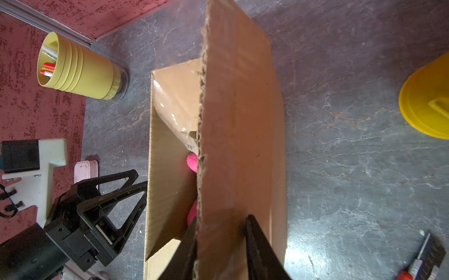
open gripper how much for the yellow metal pen cup at (86, 75)?
(A) 0.319 m
(B) 0.554 m
(C) 0.106 m
(D) 0.183 m
Answer: C
